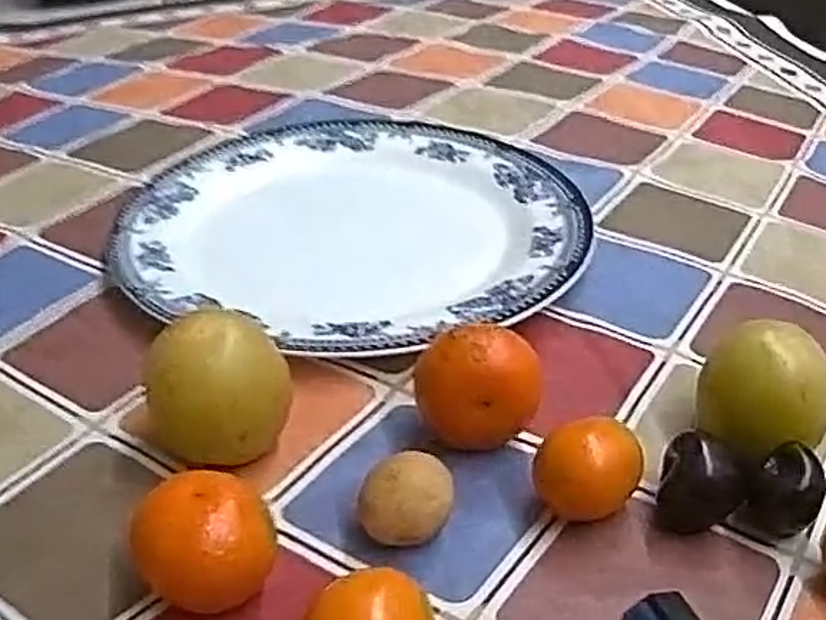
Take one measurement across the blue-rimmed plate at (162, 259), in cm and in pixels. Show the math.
True size ~ 21.6 cm
Opposite edges: (110, 236), (594, 236)
Size in the image = 594 - 110 = 484 px
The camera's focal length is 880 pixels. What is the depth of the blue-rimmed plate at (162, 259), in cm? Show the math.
Depth = focal length * true size / size in the image = 880 * 21.6 / 484 = 39.3 cm
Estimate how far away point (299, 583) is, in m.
0.246
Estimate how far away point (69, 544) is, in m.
0.262
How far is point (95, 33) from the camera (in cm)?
74.6
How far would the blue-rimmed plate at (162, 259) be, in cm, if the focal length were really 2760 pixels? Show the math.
Depth = focal length * true size / size in the image = 2760 * 21.6 / 484 = 123.2 cm
